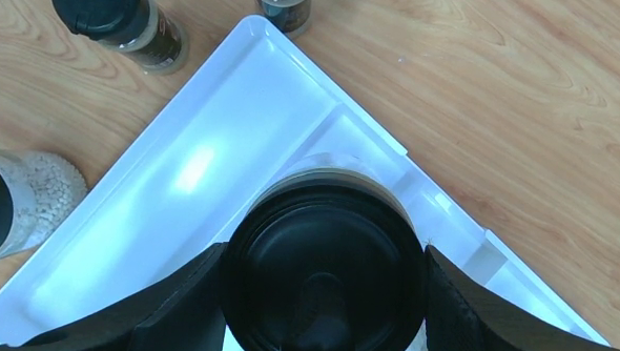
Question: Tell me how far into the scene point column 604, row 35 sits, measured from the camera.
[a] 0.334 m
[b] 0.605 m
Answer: [a]

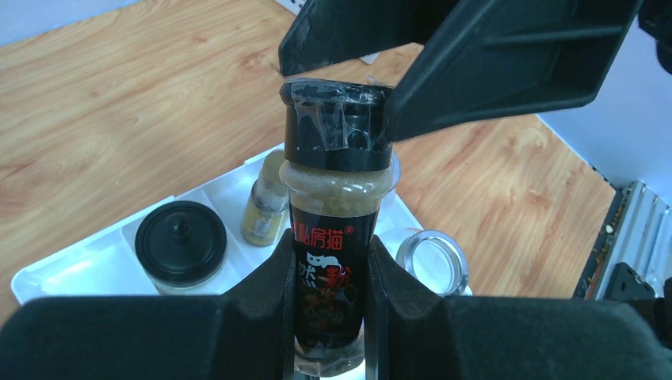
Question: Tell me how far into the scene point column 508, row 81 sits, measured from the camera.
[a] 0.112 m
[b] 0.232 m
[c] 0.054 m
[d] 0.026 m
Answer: [a]

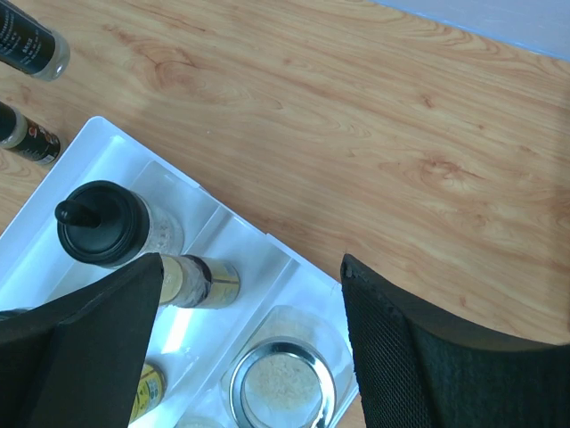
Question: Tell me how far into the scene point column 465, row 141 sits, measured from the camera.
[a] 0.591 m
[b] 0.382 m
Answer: [b]

